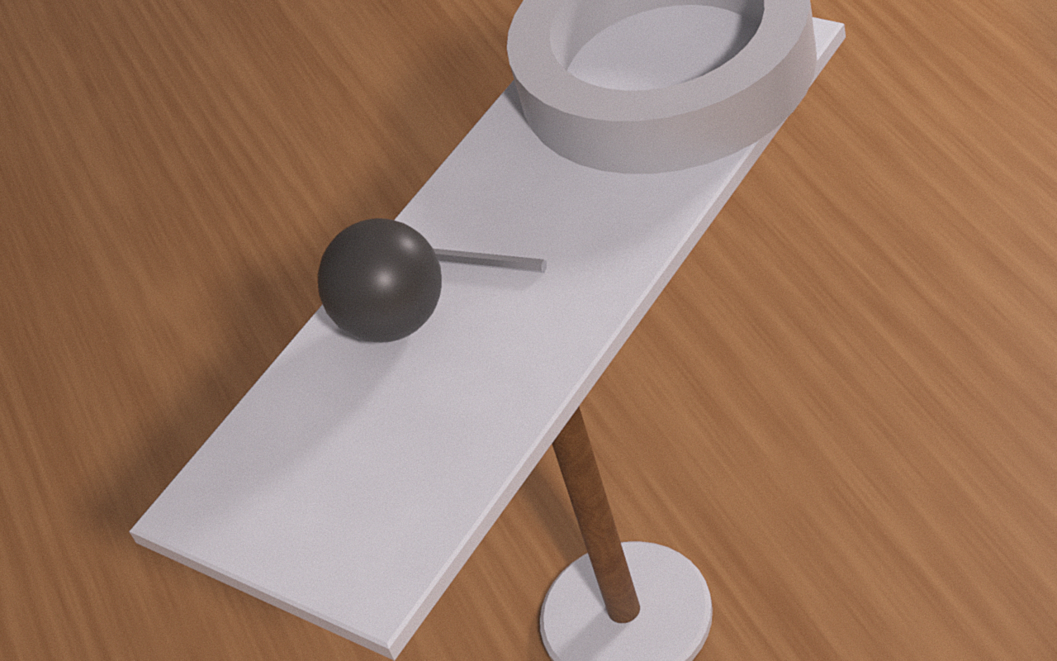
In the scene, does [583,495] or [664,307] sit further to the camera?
[664,307]

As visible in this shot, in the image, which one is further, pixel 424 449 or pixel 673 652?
pixel 673 652

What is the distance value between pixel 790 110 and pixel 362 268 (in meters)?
0.163

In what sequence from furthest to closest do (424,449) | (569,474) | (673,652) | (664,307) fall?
(664,307), (673,652), (569,474), (424,449)

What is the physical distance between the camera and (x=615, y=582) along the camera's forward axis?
2.436 feet

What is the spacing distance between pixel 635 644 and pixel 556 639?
0.110 feet

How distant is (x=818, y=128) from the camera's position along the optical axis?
0.952 meters

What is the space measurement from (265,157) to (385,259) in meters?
0.473

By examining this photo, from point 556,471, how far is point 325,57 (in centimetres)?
35.9

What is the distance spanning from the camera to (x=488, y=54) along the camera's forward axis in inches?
41.50

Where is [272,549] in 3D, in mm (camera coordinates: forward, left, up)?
(557, 77, -66)

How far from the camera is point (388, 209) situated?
982 mm

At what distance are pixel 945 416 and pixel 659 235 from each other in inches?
9.86

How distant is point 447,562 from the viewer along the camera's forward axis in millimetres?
540

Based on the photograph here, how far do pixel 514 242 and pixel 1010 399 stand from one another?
0.287m

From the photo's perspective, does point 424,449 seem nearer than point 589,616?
Yes

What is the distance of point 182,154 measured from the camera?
105.3cm

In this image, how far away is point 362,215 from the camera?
0.983m

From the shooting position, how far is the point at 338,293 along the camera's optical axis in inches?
22.89

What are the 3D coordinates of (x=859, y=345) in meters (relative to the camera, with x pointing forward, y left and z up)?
(0.847, -0.150, -0.007)

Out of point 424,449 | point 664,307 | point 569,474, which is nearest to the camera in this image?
point 424,449

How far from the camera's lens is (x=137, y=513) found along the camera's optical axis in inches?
34.41

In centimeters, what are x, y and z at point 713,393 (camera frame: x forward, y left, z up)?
(84.7, -8.4, -2.9)
